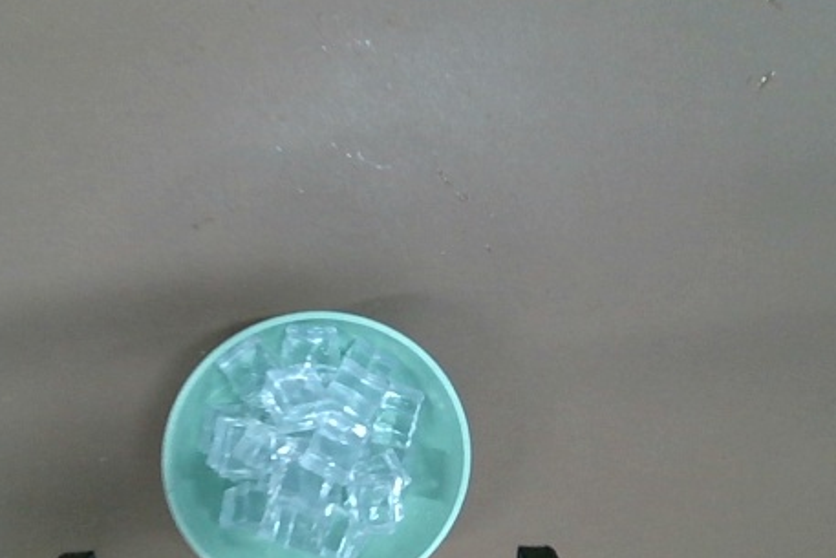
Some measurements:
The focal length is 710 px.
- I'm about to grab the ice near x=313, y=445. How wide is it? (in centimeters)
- Around 10.2 cm, I'd say.
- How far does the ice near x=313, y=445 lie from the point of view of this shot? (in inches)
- About 12.2 in.
